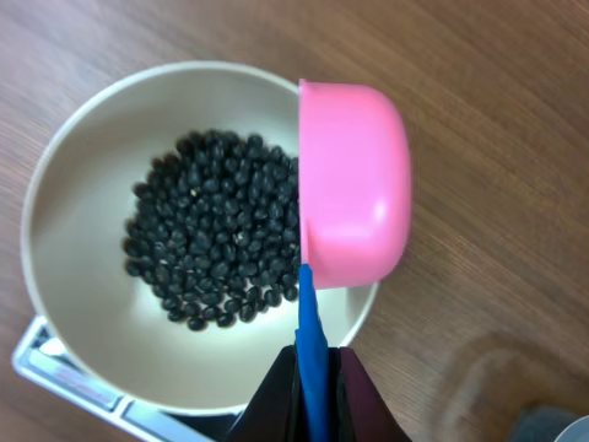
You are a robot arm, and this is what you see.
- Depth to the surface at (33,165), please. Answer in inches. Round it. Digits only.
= 11
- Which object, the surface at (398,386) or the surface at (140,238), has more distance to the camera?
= surface at (398,386)
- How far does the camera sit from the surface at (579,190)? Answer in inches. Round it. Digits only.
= 12
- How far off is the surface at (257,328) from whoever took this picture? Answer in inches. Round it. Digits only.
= 10
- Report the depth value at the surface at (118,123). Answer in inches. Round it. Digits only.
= 8
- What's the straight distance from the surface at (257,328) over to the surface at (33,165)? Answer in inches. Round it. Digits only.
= 8
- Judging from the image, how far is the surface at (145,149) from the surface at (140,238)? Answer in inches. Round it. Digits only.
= 2
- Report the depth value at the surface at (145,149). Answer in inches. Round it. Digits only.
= 9
